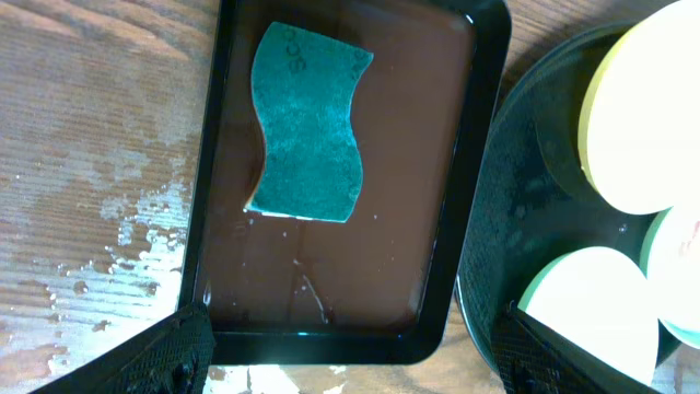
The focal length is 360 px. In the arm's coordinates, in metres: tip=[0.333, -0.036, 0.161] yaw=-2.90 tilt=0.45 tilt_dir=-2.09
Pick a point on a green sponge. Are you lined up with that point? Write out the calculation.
Green sponge: pixel (310, 67)
Going straight down, the gripper lands at: (277, 216)
Offset right in the image ≈ 0.019 m
Offset up in the image ≈ 0.096 m
Image right, in the arm's axes = (cos(yaw), sin(yaw)) = (cos(-2.90), sin(-2.90)) = (-0.971, -0.239)
Image up, in the arm's axes = (-sin(yaw), cos(yaw)) = (0.239, -0.971)
Move = offset right × image right + offset up × image up = 0.019 × (-0.971, -0.239) + 0.096 × (0.239, -0.971) = (0.004, -0.098) m
New position = tip + move = (0.333, -0.036) + (0.004, -0.098) = (0.337, -0.134) m
Length of the move = √(0.004² + (-0.098)²) = 0.098 m
Lined up (within 0.02 m)? 0.098 ≥ 0.02, so no
